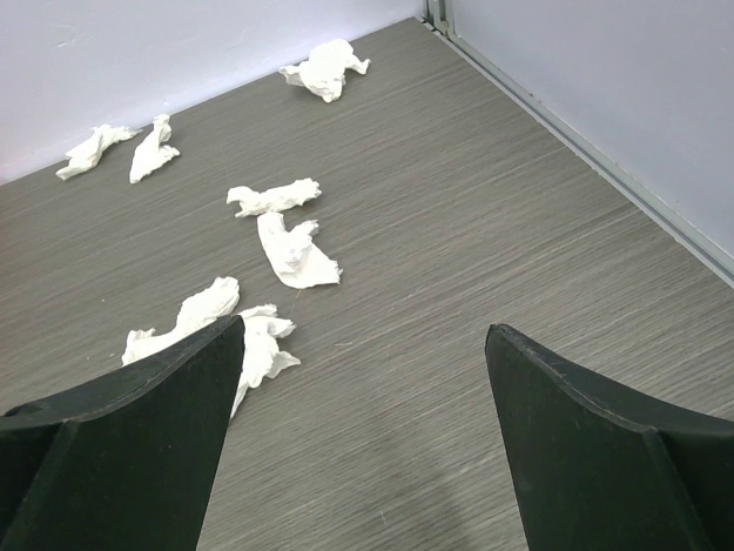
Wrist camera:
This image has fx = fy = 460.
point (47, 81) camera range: 540 millimetres
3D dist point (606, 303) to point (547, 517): 234 millimetres
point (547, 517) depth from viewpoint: 98 millimetres
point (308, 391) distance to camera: 306 millimetres
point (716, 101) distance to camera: 306 millimetres
